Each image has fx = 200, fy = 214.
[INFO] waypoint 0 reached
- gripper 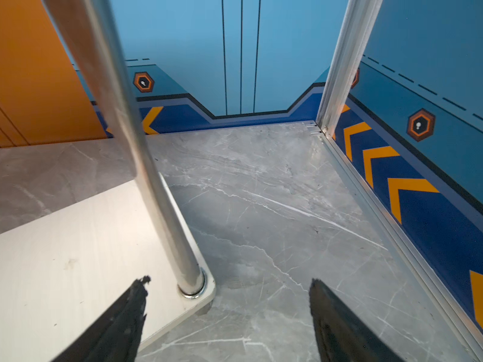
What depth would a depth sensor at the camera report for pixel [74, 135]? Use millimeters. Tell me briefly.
Maybe 500 millimeters.
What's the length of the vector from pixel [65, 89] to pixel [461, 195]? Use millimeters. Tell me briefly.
Close to 735 millimeters.
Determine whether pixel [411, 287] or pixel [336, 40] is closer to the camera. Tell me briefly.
Pixel [411, 287], it seems.
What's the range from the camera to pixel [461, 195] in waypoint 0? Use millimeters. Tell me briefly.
295 millimeters from the camera.
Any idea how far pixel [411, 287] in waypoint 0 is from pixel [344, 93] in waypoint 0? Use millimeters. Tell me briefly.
Roughly 393 millimeters in a straight line.
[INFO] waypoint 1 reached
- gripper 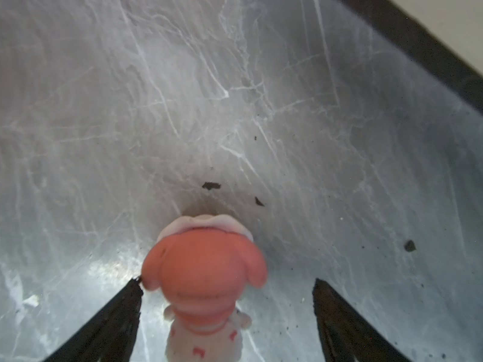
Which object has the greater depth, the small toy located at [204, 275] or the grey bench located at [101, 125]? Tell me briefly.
The grey bench is farther.
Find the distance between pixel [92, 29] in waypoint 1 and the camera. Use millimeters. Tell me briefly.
I'd say 106 millimeters.
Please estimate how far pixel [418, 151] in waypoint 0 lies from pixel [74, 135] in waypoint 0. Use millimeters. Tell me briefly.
741 millimeters or so.
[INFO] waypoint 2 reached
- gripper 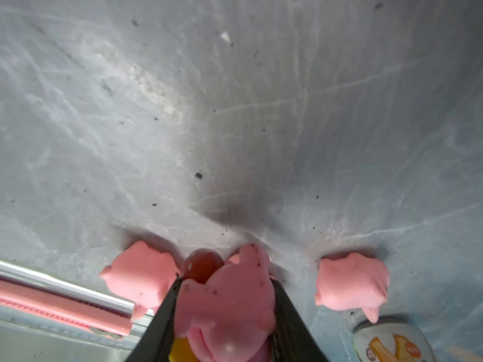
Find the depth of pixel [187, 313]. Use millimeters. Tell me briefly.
Pixel [187, 313] sits about 72 millimeters away.
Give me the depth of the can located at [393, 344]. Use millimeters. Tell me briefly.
Its depth is about 196 millimeters.
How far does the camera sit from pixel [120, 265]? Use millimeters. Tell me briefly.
Close to 114 millimeters.
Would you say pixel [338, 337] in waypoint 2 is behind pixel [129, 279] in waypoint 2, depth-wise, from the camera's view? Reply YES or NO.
YES.
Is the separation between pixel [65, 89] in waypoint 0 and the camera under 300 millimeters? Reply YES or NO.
NO.
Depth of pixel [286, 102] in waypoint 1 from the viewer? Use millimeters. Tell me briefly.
It's roughly 124 millimeters from the lens.
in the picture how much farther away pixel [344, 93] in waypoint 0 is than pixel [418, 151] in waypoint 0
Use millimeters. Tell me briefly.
by 152 millimeters
